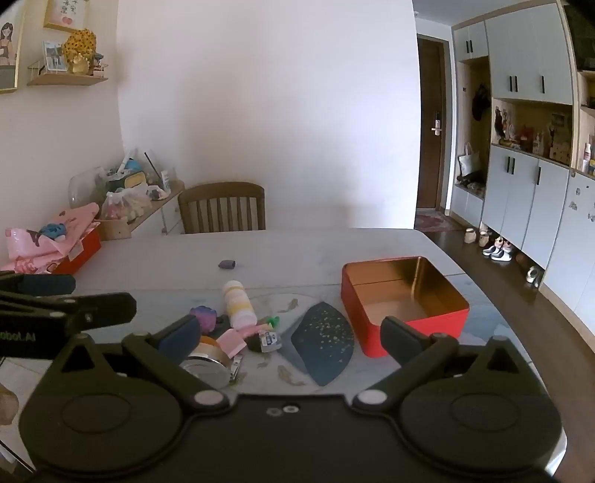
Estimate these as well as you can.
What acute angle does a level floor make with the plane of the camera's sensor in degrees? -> 65 deg
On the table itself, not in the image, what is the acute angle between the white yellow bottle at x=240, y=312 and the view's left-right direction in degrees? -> 67 deg
